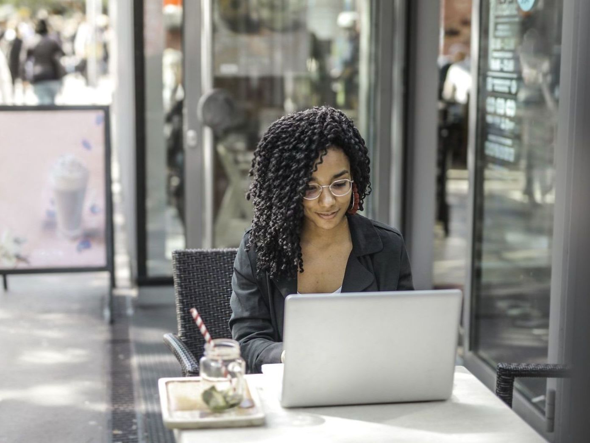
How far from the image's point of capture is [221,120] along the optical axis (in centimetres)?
546

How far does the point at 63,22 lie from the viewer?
33000 mm

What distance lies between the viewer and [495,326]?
418 centimetres

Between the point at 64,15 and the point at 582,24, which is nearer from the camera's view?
the point at 582,24

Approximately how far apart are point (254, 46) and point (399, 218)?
4.34 ft

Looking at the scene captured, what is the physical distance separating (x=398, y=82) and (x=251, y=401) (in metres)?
3.63

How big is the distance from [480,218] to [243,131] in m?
1.84

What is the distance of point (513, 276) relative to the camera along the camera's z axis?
4.03 metres

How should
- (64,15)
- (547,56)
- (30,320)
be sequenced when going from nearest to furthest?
(547,56) < (30,320) < (64,15)

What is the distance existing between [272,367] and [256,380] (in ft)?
0.33

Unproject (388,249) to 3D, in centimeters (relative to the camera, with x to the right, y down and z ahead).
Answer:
(27, 8, 267)

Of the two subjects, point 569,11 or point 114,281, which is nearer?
point 569,11

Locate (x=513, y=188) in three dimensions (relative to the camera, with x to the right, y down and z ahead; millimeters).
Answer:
(924, -139, 3969)

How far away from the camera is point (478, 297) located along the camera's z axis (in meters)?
4.27

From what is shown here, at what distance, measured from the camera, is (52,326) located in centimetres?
528

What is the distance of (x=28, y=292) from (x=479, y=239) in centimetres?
313

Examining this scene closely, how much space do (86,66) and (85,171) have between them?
16.9 m

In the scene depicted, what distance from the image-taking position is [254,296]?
2602mm

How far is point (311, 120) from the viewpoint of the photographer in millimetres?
2580

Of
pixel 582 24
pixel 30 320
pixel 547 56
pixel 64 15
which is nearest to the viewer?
pixel 582 24

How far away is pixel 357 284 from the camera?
259 centimetres

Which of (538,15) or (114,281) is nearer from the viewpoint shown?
(538,15)

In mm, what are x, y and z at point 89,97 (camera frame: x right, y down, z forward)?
(-4046, -2443, 18453)
